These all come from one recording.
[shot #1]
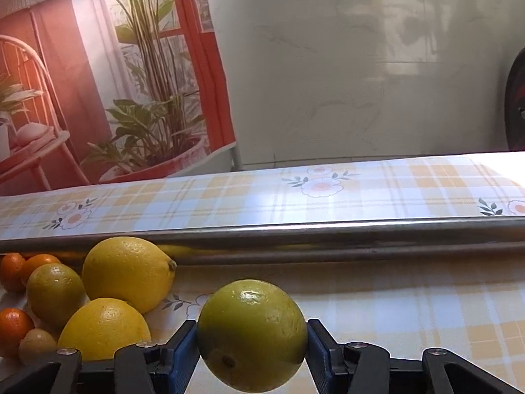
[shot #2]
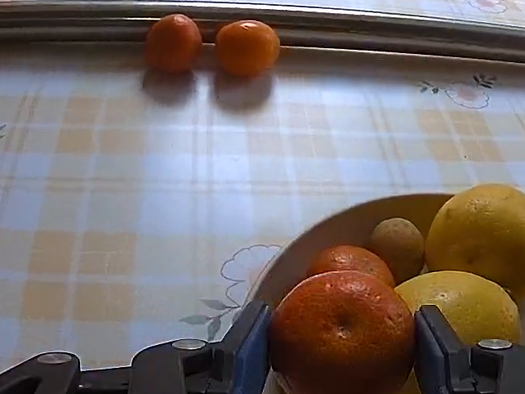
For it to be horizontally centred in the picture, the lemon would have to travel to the left.
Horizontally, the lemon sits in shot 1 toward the left.
